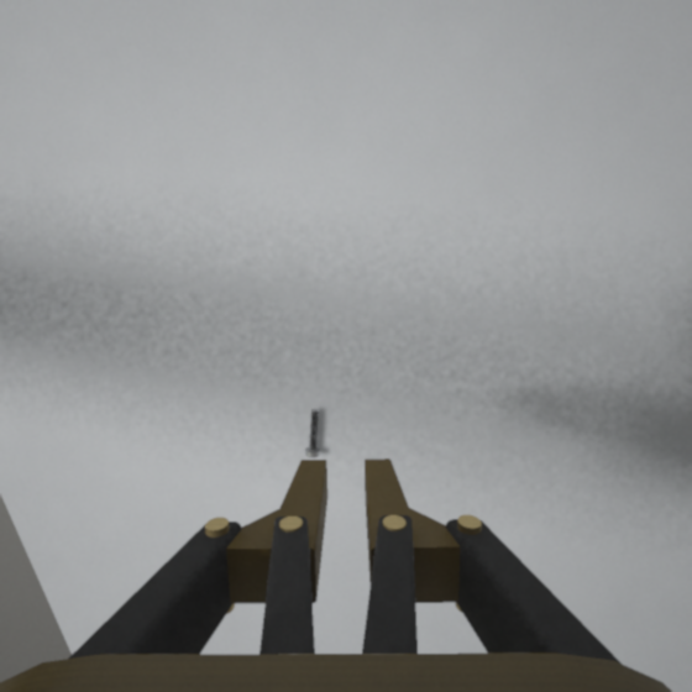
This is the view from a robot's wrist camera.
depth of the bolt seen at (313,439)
That's 213 millimeters.
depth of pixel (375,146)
That's 191 millimeters.
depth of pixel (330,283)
That's 203 millimeters.
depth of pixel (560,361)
That's 210 millimeters.
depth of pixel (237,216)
That's 197 millimeters.
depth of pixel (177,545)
That's 231 millimeters.
